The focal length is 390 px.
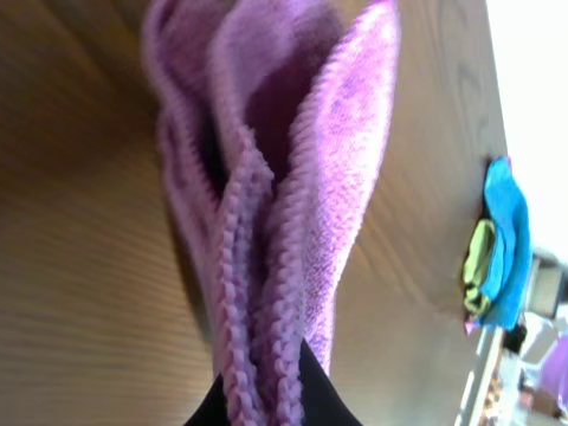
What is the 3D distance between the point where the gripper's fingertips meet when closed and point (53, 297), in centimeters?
8.1

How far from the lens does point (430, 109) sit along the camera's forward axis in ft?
1.232

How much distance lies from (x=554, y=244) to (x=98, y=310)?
1.322 metres

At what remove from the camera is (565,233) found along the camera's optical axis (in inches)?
41.60

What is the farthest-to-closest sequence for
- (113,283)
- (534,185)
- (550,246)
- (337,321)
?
1. (550,246)
2. (534,185)
3. (337,321)
4. (113,283)

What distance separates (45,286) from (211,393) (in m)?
0.092

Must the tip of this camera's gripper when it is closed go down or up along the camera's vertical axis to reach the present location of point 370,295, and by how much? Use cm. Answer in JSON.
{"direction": "down", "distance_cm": 4.0}

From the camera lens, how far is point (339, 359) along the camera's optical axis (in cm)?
32.2

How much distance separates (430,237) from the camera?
1.483 feet

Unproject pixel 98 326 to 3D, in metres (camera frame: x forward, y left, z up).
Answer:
(0.144, 0.071, -0.044)

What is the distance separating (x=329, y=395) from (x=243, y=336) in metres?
0.019

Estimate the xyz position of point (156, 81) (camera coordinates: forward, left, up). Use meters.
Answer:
(0.140, 0.047, 0.049)

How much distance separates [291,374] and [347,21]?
0.737 ft

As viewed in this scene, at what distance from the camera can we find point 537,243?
1181mm

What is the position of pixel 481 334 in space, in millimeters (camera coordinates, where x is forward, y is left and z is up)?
(910, -457, -282)

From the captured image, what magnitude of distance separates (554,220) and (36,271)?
1173 millimetres

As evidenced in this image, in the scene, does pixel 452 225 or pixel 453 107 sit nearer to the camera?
pixel 453 107

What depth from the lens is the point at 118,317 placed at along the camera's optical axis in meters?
0.150

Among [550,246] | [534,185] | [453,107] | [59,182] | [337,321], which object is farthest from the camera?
[550,246]

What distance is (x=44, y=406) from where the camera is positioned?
0.133 metres

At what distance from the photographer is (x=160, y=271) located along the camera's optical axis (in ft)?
0.530

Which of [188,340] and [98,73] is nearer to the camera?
[98,73]

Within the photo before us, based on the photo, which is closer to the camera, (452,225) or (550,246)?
(452,225)

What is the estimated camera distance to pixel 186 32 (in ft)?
0.466

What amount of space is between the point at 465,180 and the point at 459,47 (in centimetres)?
19.0

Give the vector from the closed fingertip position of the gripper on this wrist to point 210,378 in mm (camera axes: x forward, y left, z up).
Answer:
(105, 33, -53)

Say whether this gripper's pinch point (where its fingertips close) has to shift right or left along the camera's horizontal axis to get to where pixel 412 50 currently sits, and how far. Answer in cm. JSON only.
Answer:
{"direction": "right", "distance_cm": 11.0}
